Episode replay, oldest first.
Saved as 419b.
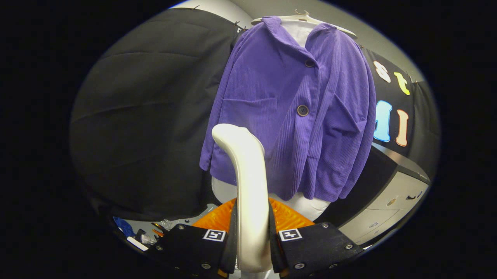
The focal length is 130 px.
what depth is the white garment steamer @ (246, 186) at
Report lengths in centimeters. 11.8
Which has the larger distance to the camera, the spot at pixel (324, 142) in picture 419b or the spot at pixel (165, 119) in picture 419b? spot at pixel (165, 119) in picture 419b
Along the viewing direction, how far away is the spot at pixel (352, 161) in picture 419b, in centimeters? 19.5
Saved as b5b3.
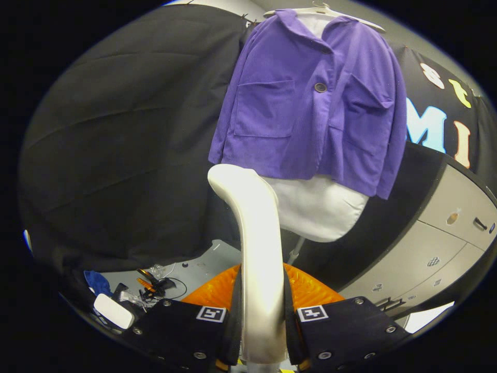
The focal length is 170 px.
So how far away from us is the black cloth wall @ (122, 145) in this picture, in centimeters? 60.2
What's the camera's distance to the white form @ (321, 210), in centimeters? 29.3
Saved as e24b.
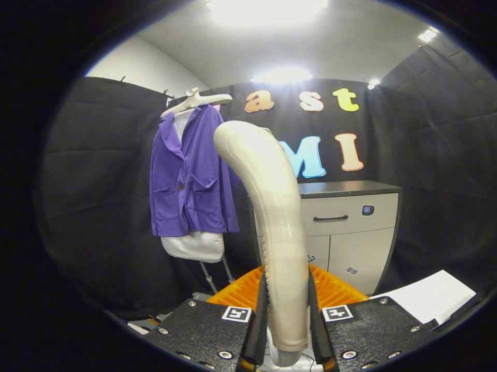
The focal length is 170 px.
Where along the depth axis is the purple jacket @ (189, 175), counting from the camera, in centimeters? 59.5
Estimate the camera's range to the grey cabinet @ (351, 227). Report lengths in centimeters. 45.7
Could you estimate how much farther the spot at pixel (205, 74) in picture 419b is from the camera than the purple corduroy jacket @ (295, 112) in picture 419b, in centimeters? 46.2
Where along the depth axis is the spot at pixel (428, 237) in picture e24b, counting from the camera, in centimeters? 41.5
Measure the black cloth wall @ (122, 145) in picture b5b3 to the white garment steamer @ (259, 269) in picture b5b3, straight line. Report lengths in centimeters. 82.7
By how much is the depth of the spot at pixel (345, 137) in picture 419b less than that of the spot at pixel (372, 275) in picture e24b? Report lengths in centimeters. 24.4
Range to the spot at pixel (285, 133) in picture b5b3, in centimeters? 29.2
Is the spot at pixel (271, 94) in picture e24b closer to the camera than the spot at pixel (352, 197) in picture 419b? No
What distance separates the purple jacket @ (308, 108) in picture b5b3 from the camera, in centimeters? 24.2
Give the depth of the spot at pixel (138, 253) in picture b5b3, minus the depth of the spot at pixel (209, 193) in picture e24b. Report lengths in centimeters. 30.8
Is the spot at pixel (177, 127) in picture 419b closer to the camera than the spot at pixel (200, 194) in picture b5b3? Yes
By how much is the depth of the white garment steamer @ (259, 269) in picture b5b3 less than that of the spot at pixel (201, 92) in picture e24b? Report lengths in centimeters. 120.0
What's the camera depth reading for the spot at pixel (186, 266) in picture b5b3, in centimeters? 116.9
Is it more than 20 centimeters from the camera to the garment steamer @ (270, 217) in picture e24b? No
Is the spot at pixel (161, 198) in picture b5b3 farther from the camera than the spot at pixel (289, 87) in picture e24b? No
